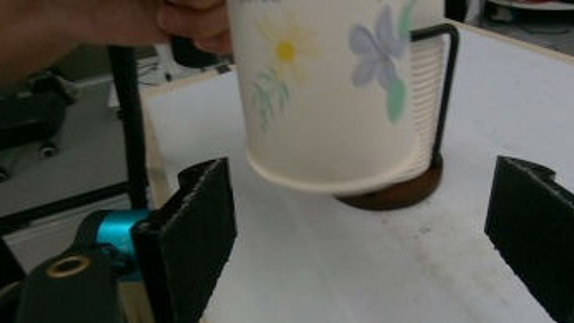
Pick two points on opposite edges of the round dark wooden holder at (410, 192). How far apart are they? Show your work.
Real size: about 7.7 cm
Edge pixels: (358, 207), (441, 173)
Size in pixels = sqrt((441 - 358)^2 + (207 - 173)^2) = 90 px
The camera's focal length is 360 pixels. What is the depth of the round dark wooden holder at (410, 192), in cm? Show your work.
Depth = focal length * real size / size in pixels = 360 * 7.7 / 90 = 30.8 cm
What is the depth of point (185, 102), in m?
0.475
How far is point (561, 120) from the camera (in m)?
0.368
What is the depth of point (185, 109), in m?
0.461
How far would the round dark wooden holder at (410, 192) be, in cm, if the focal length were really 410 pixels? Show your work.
Depth = focal length * real size / size in pixels = 410 * 7.7 / 90 = 35.1 cm
